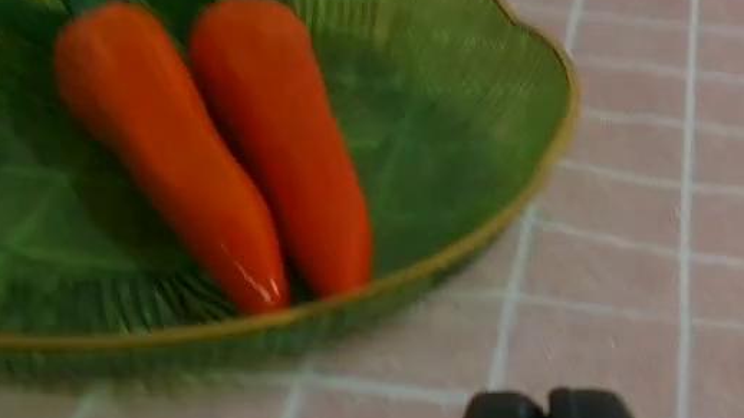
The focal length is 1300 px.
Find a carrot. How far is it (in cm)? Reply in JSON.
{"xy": [119, 69], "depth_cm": 38.6}
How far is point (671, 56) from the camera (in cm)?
50.5
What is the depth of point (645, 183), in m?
0.428
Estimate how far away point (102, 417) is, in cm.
32.1
